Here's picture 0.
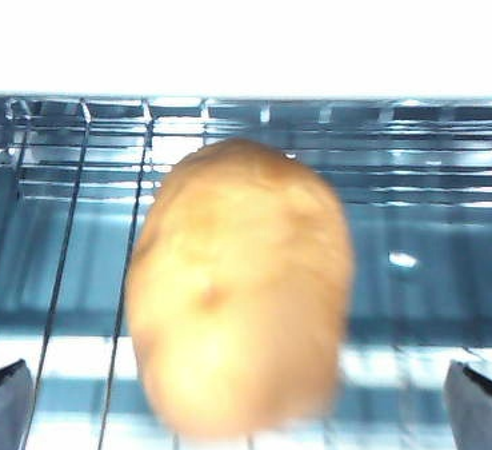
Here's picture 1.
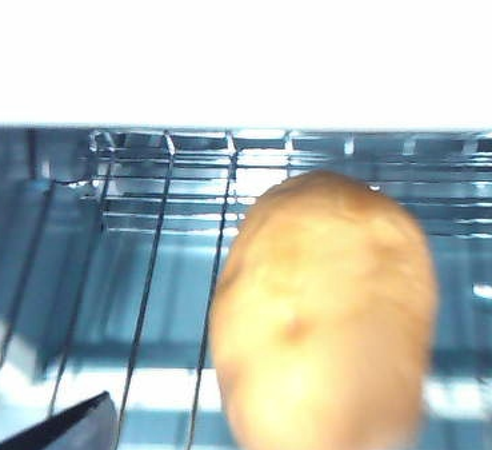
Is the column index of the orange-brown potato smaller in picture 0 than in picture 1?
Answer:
yes
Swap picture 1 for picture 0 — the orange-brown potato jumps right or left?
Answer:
left
